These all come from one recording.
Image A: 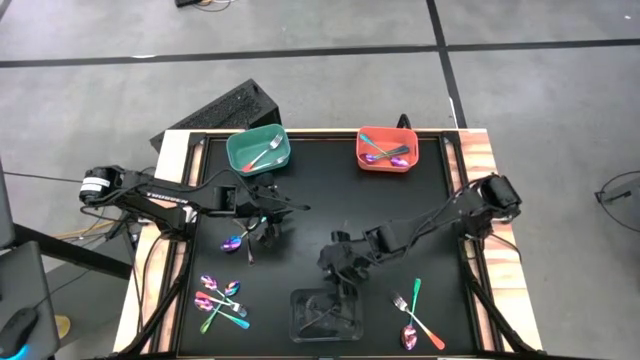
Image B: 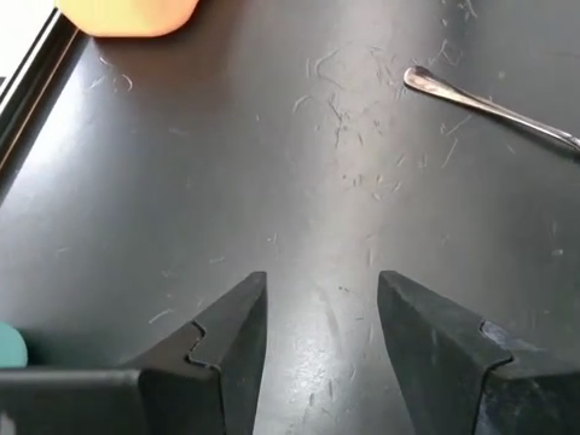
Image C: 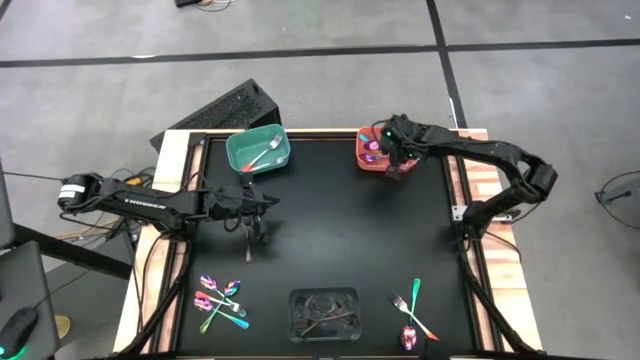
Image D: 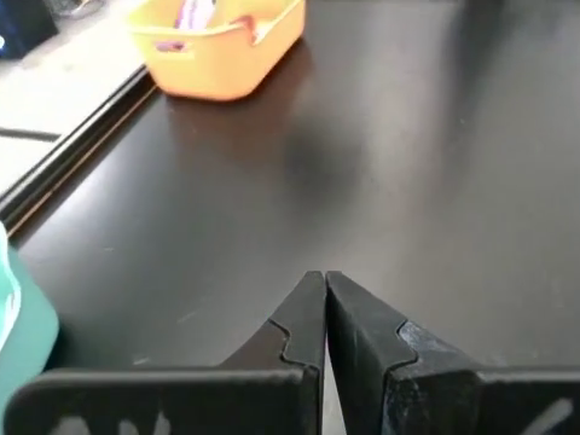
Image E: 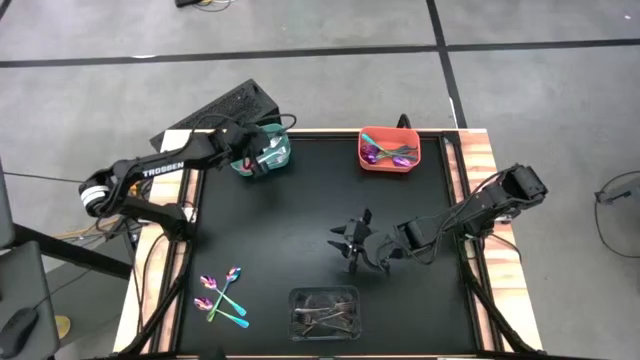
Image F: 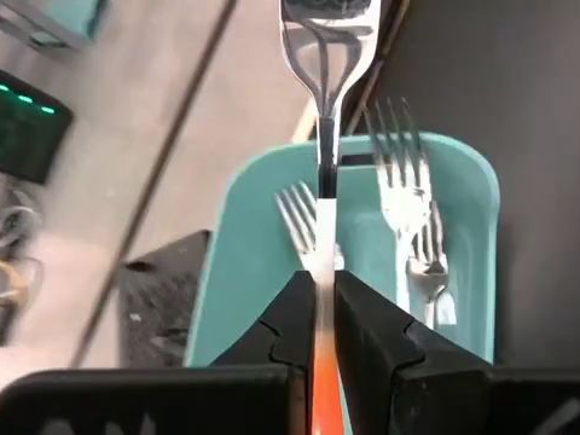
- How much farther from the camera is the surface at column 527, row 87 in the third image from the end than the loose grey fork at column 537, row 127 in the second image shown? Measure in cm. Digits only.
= 13.7
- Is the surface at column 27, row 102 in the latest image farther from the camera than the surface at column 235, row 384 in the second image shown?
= yes
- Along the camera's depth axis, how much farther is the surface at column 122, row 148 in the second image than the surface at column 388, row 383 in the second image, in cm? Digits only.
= 11.0
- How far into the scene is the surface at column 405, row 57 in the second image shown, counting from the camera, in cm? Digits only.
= 27.1
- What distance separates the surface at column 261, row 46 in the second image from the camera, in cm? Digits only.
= 30.9
